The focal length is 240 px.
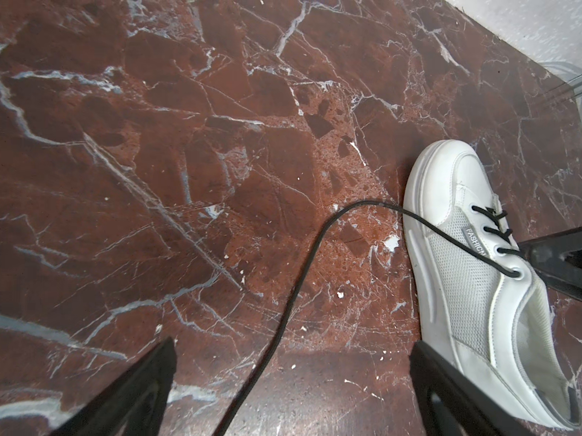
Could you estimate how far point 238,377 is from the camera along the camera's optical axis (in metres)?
0.169

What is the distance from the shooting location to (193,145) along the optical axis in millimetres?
185

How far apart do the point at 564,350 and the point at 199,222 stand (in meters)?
0.497

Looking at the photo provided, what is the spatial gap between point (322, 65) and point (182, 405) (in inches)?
11.52

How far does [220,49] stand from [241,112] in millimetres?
55

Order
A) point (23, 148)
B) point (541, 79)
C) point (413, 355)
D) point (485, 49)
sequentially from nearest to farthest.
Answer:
point (413, 355), point (23, 148), point (485, 49), point (541, 79)

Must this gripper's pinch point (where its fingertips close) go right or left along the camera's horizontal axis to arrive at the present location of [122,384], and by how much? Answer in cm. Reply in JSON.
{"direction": "left", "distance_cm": 4.9}

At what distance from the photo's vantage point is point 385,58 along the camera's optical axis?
0.296 m

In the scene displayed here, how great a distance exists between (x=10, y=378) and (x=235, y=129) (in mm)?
191

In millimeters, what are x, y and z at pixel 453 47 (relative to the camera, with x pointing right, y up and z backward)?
(243, 239, -366)

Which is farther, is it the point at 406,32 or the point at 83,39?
the point at 406,32

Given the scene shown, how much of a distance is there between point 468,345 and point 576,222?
431 millimetres

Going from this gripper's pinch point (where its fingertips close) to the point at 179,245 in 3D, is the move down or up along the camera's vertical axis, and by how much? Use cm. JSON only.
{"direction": "up", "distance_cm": 3.3}

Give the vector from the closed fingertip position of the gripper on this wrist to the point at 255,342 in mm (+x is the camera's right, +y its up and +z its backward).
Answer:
(-25, -33, -83)

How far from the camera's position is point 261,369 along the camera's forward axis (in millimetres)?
175

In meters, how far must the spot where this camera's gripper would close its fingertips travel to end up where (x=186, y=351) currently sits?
0.098

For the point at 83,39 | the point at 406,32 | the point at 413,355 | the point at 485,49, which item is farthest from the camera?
the point at 485,49

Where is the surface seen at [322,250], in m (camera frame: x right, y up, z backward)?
(0.027, -0.026, -0.213)

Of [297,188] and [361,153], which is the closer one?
[297,188]

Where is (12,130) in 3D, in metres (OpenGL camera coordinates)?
(-0.165, 0.048, -0.145)

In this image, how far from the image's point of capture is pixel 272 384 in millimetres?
176

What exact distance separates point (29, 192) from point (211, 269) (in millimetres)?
112

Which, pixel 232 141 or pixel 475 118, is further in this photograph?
pixel 475 118

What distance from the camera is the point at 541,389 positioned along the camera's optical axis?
18.9 cm

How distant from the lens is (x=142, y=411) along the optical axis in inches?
3.14

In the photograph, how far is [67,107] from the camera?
0.157 metres

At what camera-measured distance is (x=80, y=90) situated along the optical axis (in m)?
0.162
